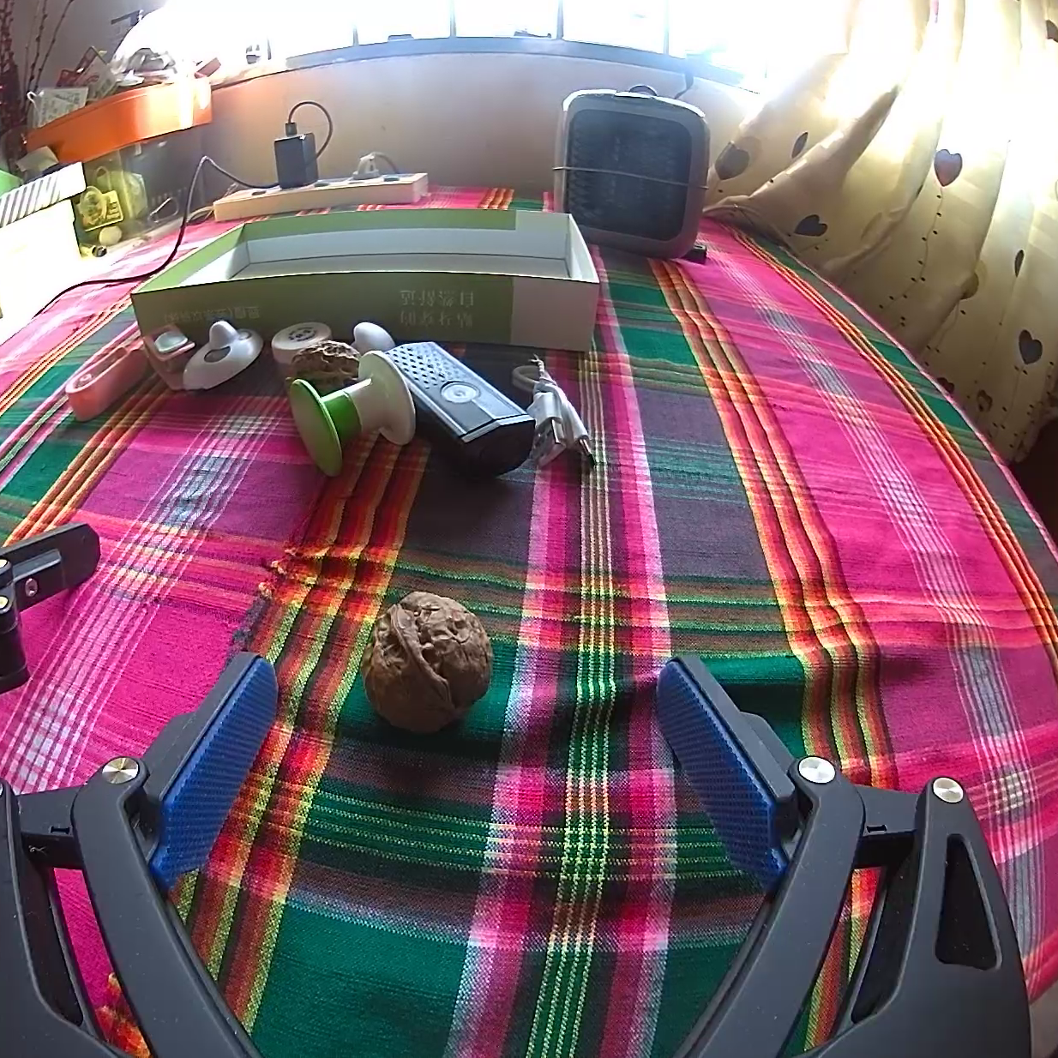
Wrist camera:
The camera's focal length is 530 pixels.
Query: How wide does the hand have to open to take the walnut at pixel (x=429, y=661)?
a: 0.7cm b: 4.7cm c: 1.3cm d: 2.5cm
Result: d
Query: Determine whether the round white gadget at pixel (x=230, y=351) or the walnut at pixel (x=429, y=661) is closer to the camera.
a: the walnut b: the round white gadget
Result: a
